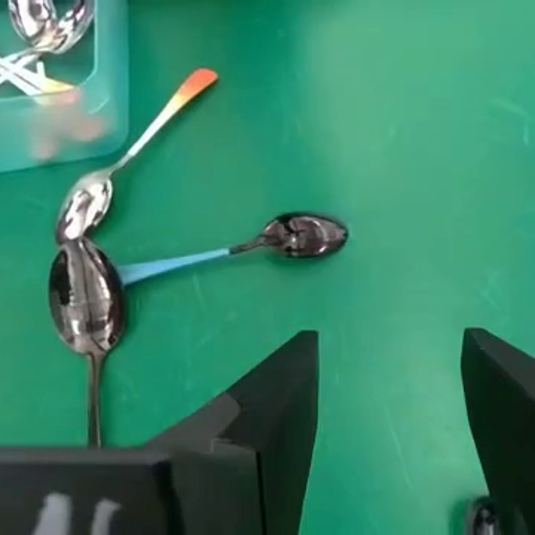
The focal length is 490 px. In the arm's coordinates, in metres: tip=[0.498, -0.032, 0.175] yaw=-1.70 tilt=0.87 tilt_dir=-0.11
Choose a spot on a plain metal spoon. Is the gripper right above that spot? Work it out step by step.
Plain metal spoon: pixel (85, 303)
Where the gripper would land: (366, 460)
Gap right in the picture ~ -0.154 m
Gap up in the picture ~ 0.077 m
Picture right, in the arm's axes = (cos(yaw), sin(yaw)) = (cos(-1.70), sin(-1.70)) = (-0.129, -0.992)
Picture up, in the arm's axes = (-sin(yaw), cos(yaw)) = (0.992, -0.129)
Move = gap right * picture right + gap up * picture up = -0.154 * (-0.129, -0.992) + 0.077 * (0.992, -0.129) = (0.096, 0.143) m
New position = tip + move = (0.498, -0.032) + (0.096, 0.143) = (0.594, 0.111) m
Length of the move = sqrt(0.096**2 + 0.143**2) = 0.172 m
Lined up (within 0.02 m)? 0.172 >= 0.02, so no
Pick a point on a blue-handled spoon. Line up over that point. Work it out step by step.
Blue-handled spoon: pixel (214, 254)
Where the gripper would land: (366, 460)
Gap right in the picture ~ -0.092 m
Gap up in the picture ~ 0.120 m
Picture right, in the arm's axes = (cos(yaw), sin(yaw)) = (cos(-1.70), sin(-1.70)) = (-0.129, -0.992)
Picture up, in the arm's axes = (-sin(yaw), cos(yaw)) = (0.992, -0.129)
Move = gap right * picture right + gap up * picture up = -0.092 * (-0.129, -0.992) + 0.120 * (0.992, -0.129) = (0.131, 0.076) m
New position = tip + move = (0.498, -0.032) + (0.131, 0.076) = (0.629, 0.044) m
Length of the move = sqrt(0.131**2 + 0.076**2) = 0.151 m
Already lined up (within 0.02 m)? 0.151 >= 0.02, so no
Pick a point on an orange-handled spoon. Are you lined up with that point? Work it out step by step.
Orange-handled spoon: pixel (135, 152)
Where the gripper would land: (366, 460)
Gap right in the picture ~ -0.157 m
Gap up in the picture ~ 0.200 m
Picture right, in the arm's axes = (cos(yaw), sin(yaw)) = (cos(-1.70), sin(-1.70)) = (-0.129, -0.992)
Picture up, in the arm's axes = (-sin(yaw), cos(yaw)) = (0.992, -0.129)
Move = gap right * picture right + gap up * picture up = -0.157 * (-0.129, -0.992) + 0.200 * (0.992, -0.129) = (0.219, 0.130) m
New position = tip + move = (0.498, -0.032) + (0.219, 0.130) = (0.717, 0.098) m
Length of the move = sqrt(0.219**2 + 0.130**2) = 0.255 m
Lined up (within 0.02 m)? 0.255 >= 0.02, so no
